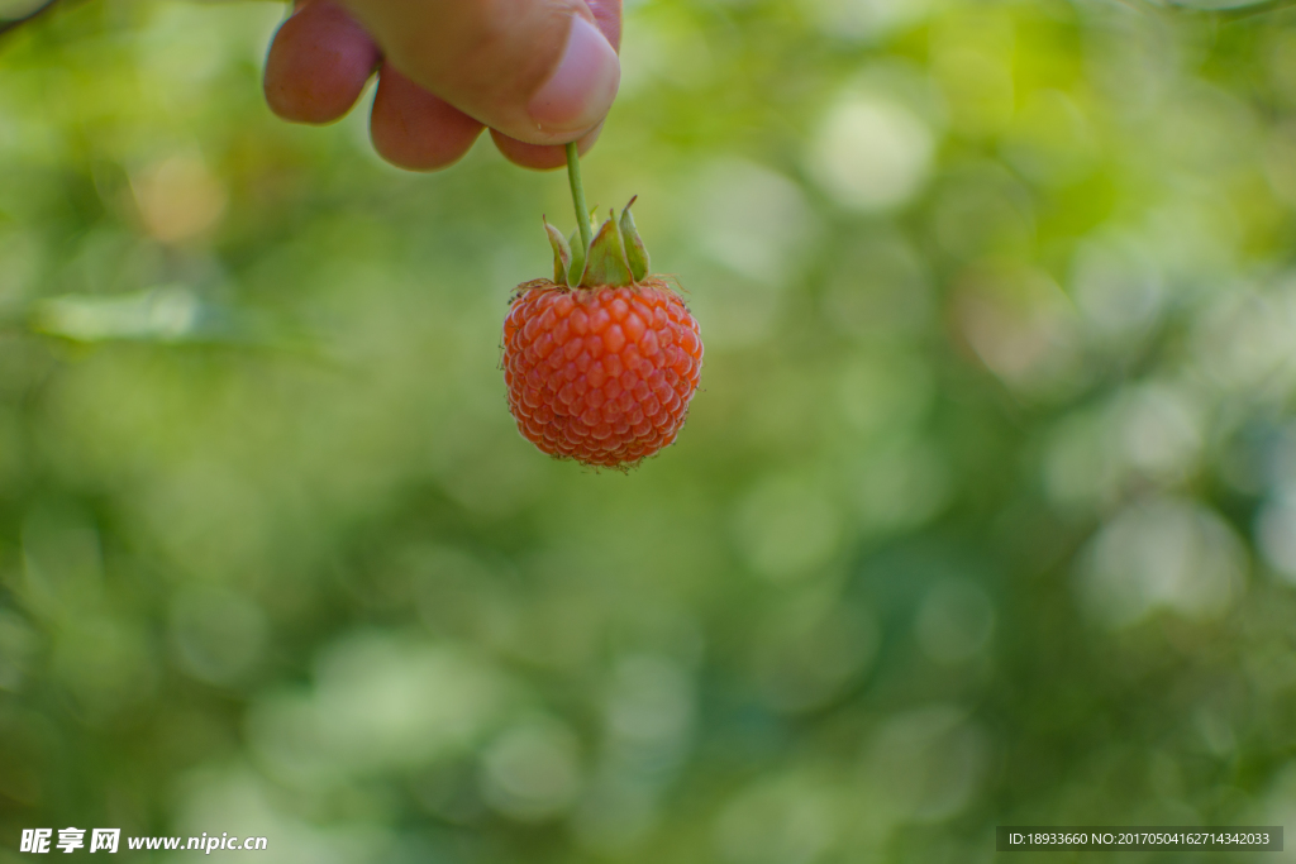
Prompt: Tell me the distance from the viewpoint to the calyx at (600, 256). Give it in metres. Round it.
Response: 0.11 metres.

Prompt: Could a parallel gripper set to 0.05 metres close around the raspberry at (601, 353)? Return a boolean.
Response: True

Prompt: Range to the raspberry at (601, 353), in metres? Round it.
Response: 0.11 metres.

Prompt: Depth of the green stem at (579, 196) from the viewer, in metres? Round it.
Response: 0.10 metres.

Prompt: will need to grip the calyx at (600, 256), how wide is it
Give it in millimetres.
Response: 10 millimetres.

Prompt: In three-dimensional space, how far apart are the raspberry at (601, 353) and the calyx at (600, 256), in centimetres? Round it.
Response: 1 centimetre.

